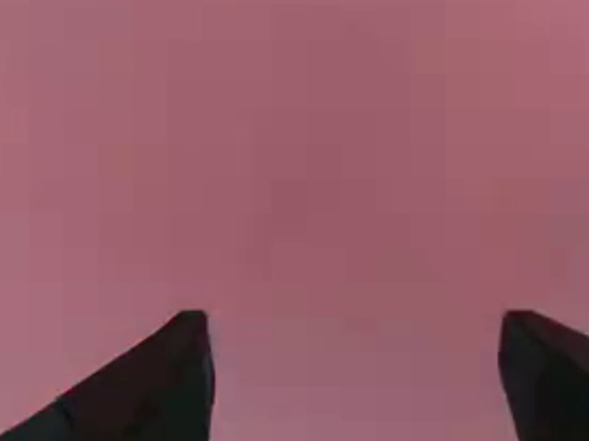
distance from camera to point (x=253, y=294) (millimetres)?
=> 120 millimetres
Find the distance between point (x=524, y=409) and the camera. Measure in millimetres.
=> 97 millimetres
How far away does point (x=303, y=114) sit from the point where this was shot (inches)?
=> 4.4 inches
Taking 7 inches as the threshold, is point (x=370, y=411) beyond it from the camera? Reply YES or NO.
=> NO
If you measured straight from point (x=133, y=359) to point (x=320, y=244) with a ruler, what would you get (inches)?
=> 1.7 inches
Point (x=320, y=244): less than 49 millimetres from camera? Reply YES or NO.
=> NO
